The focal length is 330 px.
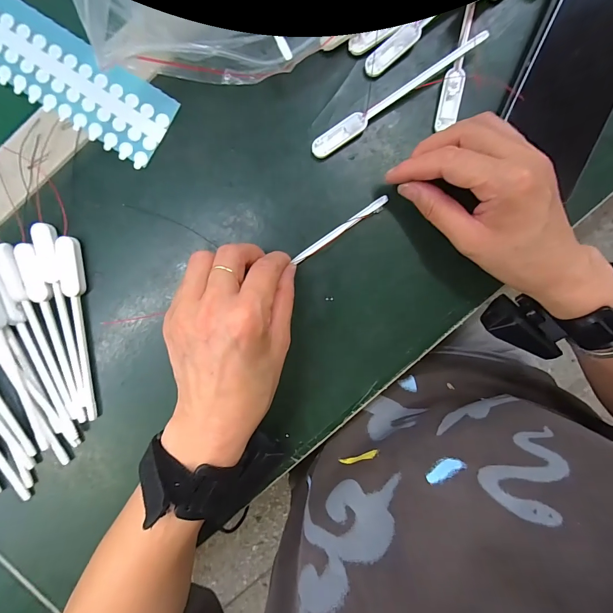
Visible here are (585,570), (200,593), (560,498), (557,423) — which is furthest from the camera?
(200,593)

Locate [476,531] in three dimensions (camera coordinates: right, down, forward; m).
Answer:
(0.098, 0.130, 0.193)

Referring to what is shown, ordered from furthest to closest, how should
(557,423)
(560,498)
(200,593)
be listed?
(200,593), (557,423), (560,498)

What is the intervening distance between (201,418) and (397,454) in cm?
15.3

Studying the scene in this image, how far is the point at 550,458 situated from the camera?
0.21 meters

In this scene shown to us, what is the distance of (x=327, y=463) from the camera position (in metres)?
0.30

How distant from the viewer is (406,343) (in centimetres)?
27.3

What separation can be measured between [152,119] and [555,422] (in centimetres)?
37.5

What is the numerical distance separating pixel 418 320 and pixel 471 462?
0.349 ft

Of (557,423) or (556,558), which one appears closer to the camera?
(556,558)

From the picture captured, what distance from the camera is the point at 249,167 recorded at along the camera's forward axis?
0.856ft

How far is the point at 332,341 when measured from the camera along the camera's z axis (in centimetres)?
27.6

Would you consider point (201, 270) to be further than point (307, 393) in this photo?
No

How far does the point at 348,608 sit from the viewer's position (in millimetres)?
191

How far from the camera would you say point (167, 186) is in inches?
10.26

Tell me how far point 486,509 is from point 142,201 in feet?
1.05

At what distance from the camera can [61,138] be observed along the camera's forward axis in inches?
10.02

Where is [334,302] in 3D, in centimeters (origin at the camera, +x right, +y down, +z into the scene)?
(2.3, -0.3, 27.0)

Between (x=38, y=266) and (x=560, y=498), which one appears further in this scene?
(x=38, y=266)

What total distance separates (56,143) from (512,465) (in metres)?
0.40

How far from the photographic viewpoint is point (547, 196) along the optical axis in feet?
0.65

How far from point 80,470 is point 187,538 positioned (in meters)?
0.15

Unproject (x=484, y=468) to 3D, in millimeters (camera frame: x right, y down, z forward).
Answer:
(117, 106, 219)
